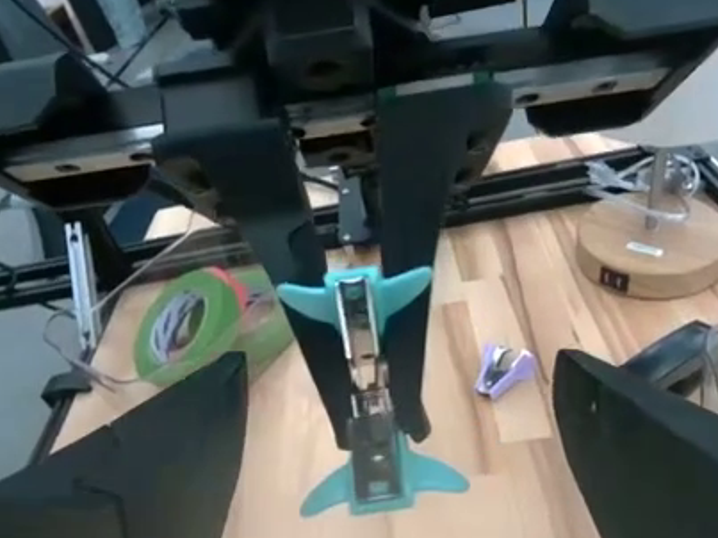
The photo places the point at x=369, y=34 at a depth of 13 centimetres.
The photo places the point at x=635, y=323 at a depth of 54 centimetres.
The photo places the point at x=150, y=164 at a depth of 17 centimetres.
